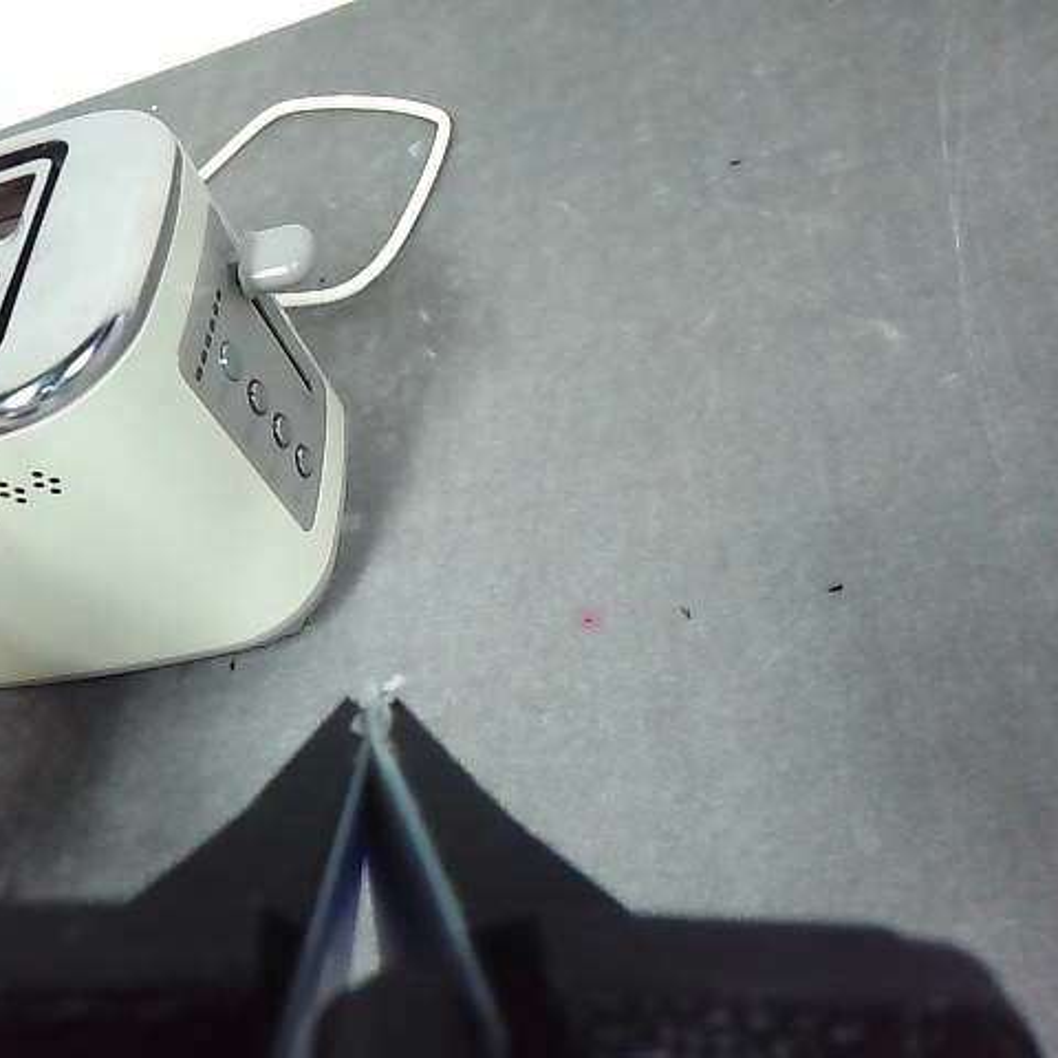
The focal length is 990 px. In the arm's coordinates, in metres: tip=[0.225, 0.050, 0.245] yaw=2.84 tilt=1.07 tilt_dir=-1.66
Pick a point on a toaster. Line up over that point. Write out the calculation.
Toaster: pixel (5, 419)
Where the gripper would land: (654, 1053)
Offset right in the image ≈ -0.143 m
Offset up in the image ≈ 0.148 m
Image right, in the arm's axes = (cos(yaw), sin(yaw)) = (cos(2.84), sin(2.84)) = (-0.955, 0.297)
Image up, in the arm's axes = (-sin(yaw), cos(yaw)) = (-0.297, -0.955)
Move = offset right × image right + offset up × image up = -0.143 × (-0.955, 0.297) + 0.148 × (-0.297, -0.955) = (0.093, -0.184) m
Goal = tip + move = (0.225, 0.050) + (0.093, -0.184) = (0.318, -0.134) m
Distance to move = √(0.093² + (-0.184)²) = 0.206 m
Already lined up (within 0.02 m)? 0.206 ≥ 0.02, so no
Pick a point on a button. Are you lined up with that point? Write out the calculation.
Button: pixel (230, 362)
Where the gripper would land: (654, 1053)
Offset right in the image ≈ -0.099 m
Offset up in the image ≈ 0.205 m
Image right, in the arm's axes = (cos(yaw), sin(yaw)) = (cos(2.84), sin(2.84)) = (-0.955, 0.297)
Image up, in the arm's axes = (-sin(yaw), cos(yaw)) = (-0.297, -0.955)
Move = offset right × image right + offset up × image up = -0.099 × (-0.955, 0.297) + 0.205 × (-0.297, -0.955) = (0.034, -0.225) m
Goal = tip + move = (0.225, 0.050) + (0.034, -0.225) = (0.259, -0.175) m
Distance to move = √(0.034² + (-0.225)²) = 0.228 m
Lined up (within 0.02 m)? 0.228 ≥ 0.02, so no
